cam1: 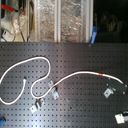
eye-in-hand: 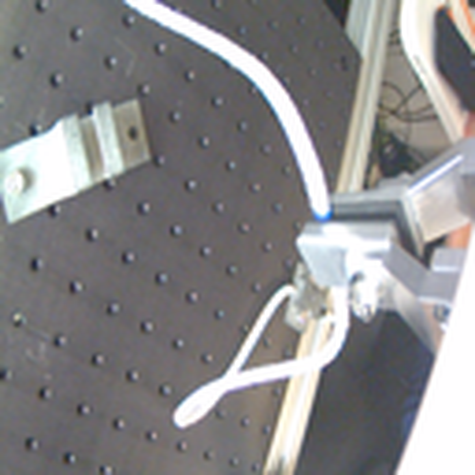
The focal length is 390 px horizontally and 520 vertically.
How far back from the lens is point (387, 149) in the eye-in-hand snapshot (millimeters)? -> around 1021mm
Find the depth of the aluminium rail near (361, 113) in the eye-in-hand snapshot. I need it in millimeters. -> around 392mm
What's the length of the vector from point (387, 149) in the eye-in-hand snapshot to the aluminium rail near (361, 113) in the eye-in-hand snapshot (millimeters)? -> around 699mm
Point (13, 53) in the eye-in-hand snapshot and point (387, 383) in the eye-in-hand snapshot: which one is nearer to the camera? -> point (13, 53) in the eye-in-hand snapshot
